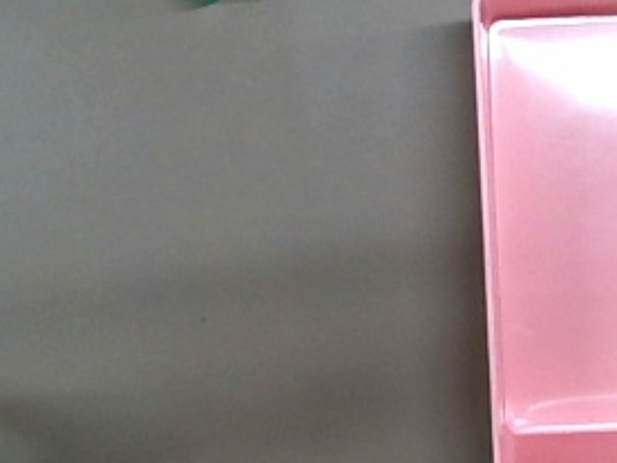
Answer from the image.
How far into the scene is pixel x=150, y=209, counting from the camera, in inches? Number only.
25.5
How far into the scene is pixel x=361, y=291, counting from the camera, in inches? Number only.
24.7
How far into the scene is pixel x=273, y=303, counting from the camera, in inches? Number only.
25.2
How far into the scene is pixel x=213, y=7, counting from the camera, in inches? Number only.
24.4
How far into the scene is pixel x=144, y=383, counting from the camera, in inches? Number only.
26.3
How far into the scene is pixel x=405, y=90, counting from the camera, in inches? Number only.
23.7
